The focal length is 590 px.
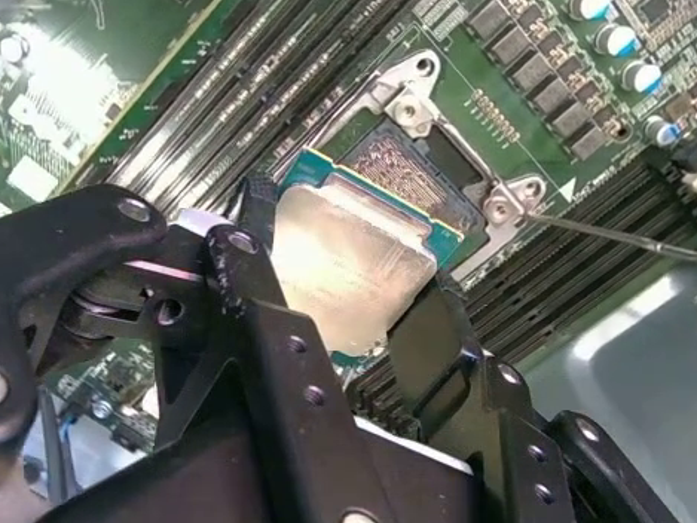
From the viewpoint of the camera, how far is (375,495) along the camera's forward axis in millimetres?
67

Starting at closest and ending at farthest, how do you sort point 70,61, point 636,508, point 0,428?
point 0,428
point 636,508
point 70,61

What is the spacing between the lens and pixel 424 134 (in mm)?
192

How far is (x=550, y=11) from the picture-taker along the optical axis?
0.180 metres

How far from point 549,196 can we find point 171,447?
17.1cm

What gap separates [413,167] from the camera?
0.195 metres

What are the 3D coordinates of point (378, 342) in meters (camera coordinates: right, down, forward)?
(0.008, 0.022, 0.158)

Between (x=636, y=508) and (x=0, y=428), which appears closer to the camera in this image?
(x=0, y=428)

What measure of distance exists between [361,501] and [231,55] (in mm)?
146

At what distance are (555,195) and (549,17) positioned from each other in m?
0.057

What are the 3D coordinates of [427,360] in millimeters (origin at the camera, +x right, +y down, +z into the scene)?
(18, 23, 136)

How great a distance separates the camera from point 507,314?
225 mm

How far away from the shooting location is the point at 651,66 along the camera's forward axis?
0.598 feet

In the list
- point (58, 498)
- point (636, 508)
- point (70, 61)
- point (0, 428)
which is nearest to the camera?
point (0, 428)

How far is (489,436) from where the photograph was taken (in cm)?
9.9

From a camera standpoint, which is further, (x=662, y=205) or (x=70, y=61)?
(x=662, y=205)

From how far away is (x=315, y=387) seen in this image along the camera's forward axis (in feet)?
0.259

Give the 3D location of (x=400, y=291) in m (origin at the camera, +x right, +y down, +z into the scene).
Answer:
(0.013, 0.008, 0.148)

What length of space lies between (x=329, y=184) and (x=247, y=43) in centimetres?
6.6

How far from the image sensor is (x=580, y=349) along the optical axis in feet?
0.762

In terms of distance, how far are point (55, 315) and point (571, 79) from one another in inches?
6.55

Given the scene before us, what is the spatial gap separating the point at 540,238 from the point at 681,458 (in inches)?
3.19

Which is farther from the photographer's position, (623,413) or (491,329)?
(491,329)
